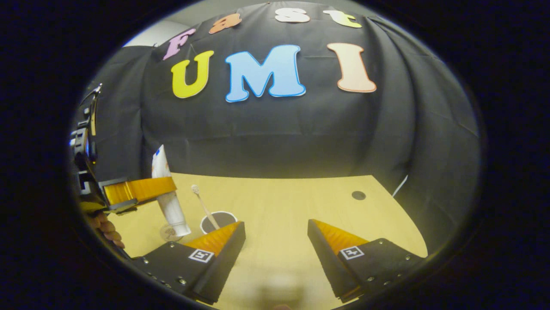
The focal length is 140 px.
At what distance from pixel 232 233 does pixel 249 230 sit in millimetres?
249

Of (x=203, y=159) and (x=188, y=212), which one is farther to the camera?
(x=203, y=159)

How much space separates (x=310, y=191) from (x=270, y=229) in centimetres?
22.8

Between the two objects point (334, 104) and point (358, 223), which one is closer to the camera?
point (358, 223)

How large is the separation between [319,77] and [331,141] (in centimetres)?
31.6

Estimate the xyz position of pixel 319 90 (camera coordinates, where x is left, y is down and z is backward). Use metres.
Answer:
(-0.178, -0.314, -0.483)

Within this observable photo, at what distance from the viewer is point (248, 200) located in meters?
0.447

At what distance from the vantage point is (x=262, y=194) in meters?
0.481

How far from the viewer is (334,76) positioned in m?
0.443

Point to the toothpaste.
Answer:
(170, 196)

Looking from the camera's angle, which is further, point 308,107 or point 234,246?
point 308,107

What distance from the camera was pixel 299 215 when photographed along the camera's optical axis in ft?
1.222

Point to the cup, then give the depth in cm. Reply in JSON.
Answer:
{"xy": [218, 220], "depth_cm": 26.7}

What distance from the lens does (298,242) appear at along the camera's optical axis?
27.5cm

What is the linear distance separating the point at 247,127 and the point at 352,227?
590 millimetres

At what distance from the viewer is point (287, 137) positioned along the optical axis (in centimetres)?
58.1

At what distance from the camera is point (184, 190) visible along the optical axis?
19.15 inches

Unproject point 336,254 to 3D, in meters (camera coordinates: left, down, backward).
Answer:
(-0.042, 0.076, -0.067)

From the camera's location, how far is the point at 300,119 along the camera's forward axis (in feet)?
1.781
